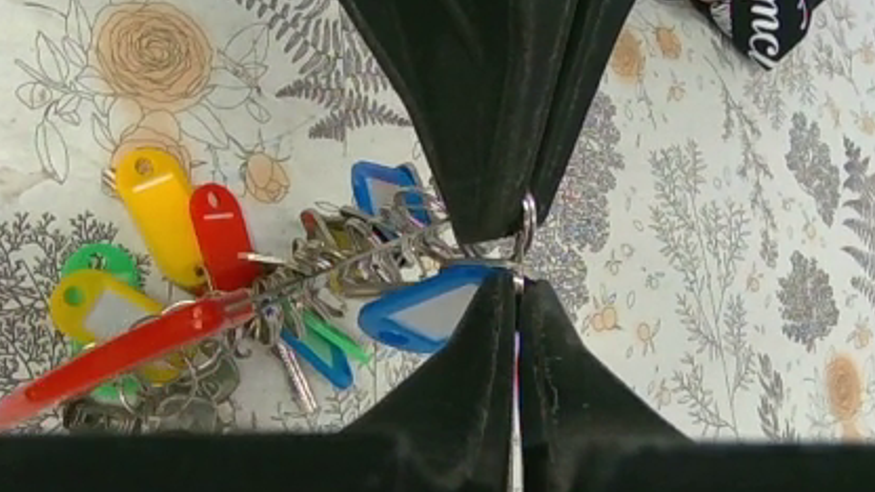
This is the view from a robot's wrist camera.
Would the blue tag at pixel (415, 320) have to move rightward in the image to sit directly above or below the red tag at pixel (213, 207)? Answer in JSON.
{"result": "no"}
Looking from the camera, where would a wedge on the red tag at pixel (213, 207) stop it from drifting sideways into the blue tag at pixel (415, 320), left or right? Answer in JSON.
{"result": "right"}
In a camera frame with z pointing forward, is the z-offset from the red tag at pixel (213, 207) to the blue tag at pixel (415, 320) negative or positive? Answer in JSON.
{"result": "negative"}
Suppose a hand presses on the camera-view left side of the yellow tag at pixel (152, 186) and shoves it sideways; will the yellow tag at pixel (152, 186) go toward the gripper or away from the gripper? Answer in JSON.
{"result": "toward the gripper"}
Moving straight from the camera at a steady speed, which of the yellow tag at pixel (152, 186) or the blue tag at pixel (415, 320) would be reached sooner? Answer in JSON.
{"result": "the blue tag"}
